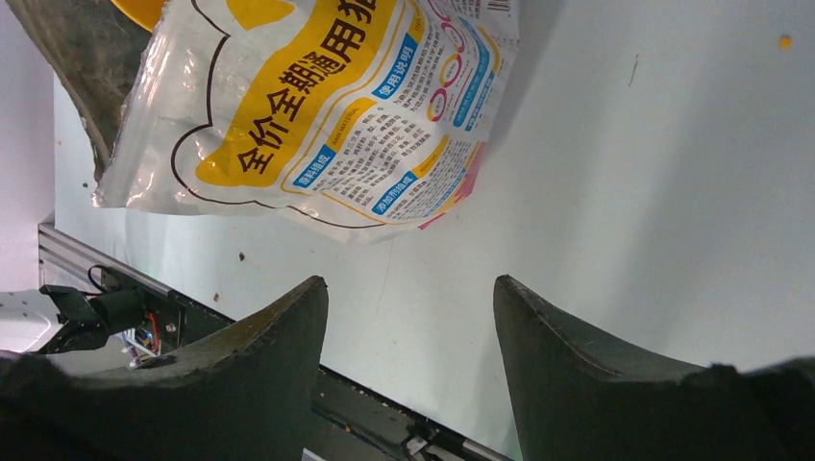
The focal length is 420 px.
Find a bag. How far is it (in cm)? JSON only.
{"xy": [312, 105], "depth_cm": 18.7}
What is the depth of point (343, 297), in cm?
49.2
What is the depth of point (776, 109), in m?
0.301
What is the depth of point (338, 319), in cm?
50.0
